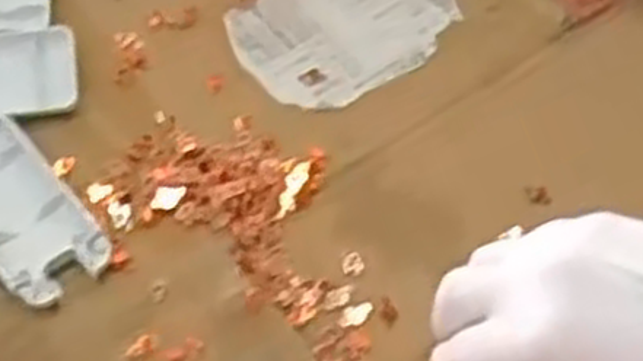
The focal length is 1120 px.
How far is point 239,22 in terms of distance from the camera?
57.5cm

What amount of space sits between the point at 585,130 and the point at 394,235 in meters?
0.115

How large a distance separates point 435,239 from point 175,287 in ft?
0.381

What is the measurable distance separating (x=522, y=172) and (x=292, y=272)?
122 millimetres

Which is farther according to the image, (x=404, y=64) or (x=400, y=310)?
(x=404, y=64)

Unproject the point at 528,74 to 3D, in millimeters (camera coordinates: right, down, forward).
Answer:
(104, -53, 557)

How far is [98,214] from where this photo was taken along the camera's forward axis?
50.6cm

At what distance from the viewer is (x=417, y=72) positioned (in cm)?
56.1

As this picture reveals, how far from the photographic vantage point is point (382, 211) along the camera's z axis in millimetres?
512

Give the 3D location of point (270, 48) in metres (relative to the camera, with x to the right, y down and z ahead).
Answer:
(-0.026, -0.067, 0.567)

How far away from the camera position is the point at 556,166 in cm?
53.4

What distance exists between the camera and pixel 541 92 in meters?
0.552

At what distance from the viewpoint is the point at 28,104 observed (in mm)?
531

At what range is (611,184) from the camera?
53.2 cm

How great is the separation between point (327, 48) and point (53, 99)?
5.38 inches

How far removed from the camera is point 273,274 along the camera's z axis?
0.495 m

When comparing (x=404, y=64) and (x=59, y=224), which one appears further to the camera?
(x=404, y=64)

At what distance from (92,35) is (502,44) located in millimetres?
207

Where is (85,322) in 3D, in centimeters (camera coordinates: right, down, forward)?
(-9.9, 6.0, 48.3)

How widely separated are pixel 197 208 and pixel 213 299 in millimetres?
45
